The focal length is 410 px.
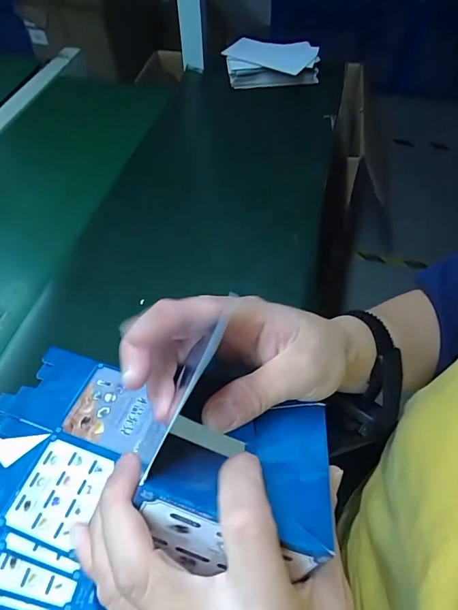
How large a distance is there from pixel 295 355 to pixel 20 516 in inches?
11.01

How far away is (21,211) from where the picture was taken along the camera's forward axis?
102.6cm

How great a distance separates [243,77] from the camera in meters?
0.754

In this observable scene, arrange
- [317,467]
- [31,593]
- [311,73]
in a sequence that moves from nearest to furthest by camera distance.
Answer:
[317,467]
[31,593]
[311,73]

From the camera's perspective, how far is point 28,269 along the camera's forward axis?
1.122 metres

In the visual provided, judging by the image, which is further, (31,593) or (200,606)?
(31,593)

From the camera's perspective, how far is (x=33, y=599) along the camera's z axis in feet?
1.017

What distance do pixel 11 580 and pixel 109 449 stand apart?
11.4 cm

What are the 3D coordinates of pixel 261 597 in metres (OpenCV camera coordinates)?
(0.011, 0.099, 0.139)

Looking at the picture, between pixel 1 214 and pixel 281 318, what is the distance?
100.5 centimetres

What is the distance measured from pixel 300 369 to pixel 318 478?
1.97 inches

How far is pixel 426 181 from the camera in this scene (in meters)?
1.611

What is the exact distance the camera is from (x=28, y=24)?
1.712m

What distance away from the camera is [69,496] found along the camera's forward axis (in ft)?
1.134

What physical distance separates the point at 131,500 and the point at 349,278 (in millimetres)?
1306

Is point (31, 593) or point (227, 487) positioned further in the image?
point (31, 593)

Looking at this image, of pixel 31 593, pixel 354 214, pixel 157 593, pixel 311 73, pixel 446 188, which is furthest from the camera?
pixel 446 188

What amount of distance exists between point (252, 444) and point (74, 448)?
23.1 centimetres

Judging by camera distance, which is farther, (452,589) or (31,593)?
(31,593)

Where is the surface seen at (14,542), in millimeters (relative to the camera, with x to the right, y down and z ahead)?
(-169, 187, 326)

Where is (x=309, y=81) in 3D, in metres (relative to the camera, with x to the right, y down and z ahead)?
(0.148, -0.414, 0.766)

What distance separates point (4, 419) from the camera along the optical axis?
15.28 inches

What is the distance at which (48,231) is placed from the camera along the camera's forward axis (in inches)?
43.41
